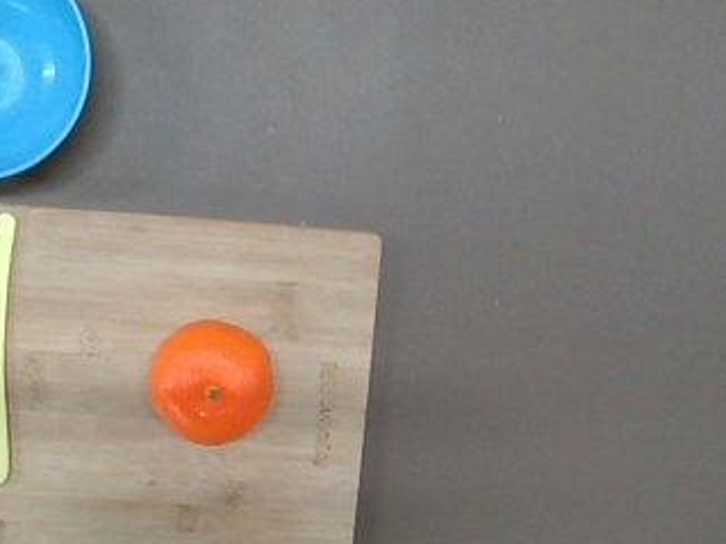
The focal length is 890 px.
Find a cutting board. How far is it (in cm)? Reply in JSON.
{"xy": [110, 495], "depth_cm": 57.2}
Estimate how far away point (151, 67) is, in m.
0.549
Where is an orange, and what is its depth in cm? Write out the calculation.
Position in the image: (210, 385)
Endpoints: (211, 322), (211, 444)
Span in pixels = 444 − 322 = 122 px
True span ≈ 7.2 cm
Distance = focal length × true span ÷ span in pixels = 890 × 7.2 ÷ 122 = 52.5 cm
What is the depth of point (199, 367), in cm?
50.7
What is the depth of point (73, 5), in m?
0.496
